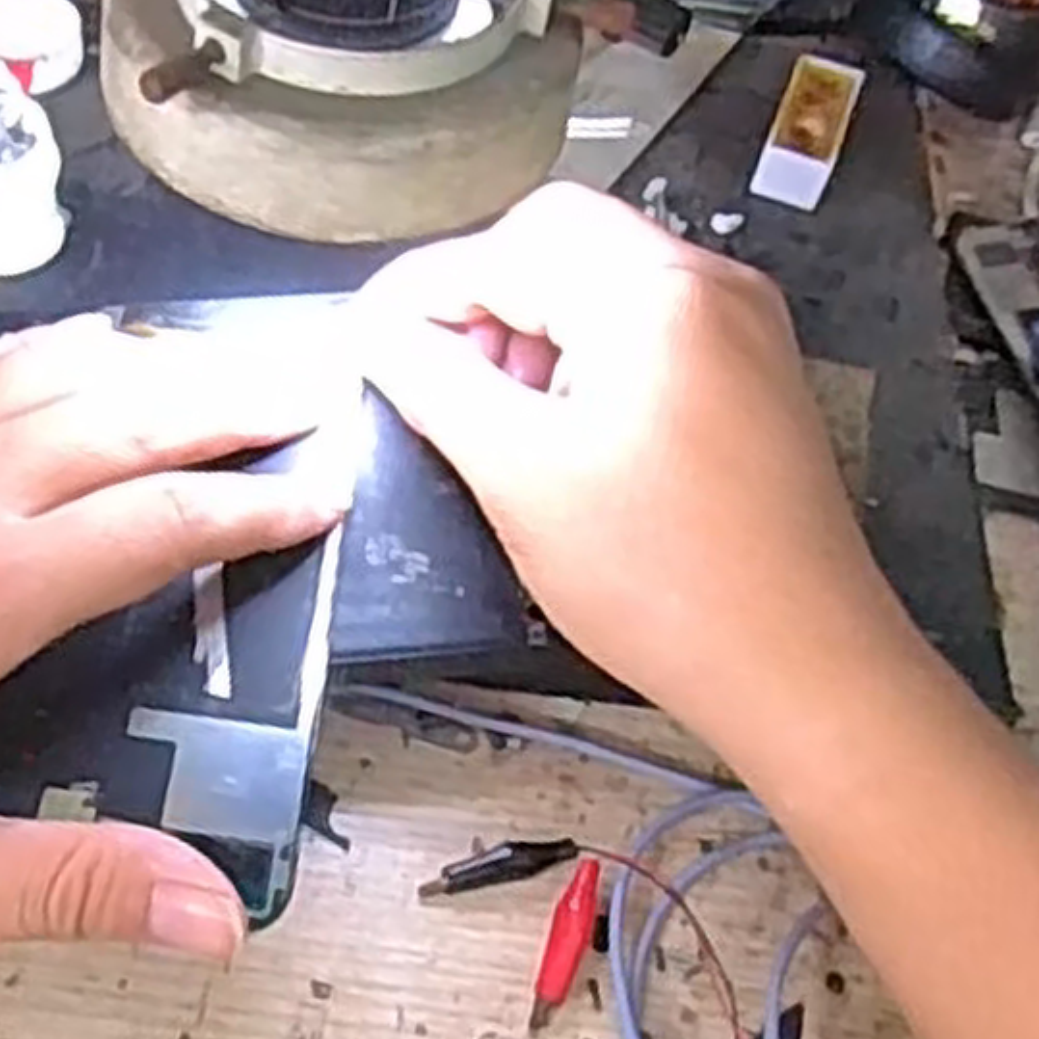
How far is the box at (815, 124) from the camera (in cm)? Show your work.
Edge pixels: (834, 60), (780, 204)
Actual size ≈ 4.7 cm
Size in pixels = √((834 - 780)² + (204 - 60)²) = 154 px
Focal length ≈ 1490 px
Distance from the camera = focal length · actual size / size in pixels = 1490 · 4.7 / 154 = 45.5 cm
